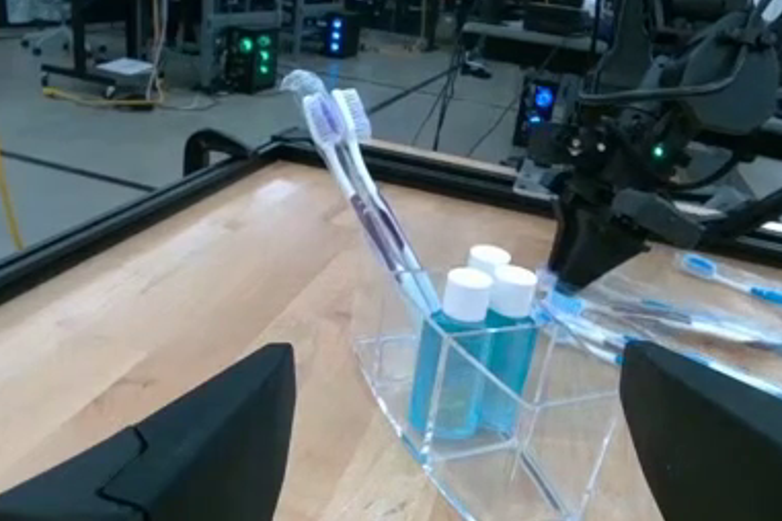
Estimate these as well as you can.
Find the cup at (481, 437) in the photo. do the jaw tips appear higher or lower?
higher
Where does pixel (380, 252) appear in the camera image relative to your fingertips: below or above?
above
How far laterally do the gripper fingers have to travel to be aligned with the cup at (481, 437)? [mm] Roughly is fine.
right by 36
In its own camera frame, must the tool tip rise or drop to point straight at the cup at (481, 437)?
down
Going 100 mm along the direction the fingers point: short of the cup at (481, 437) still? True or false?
true
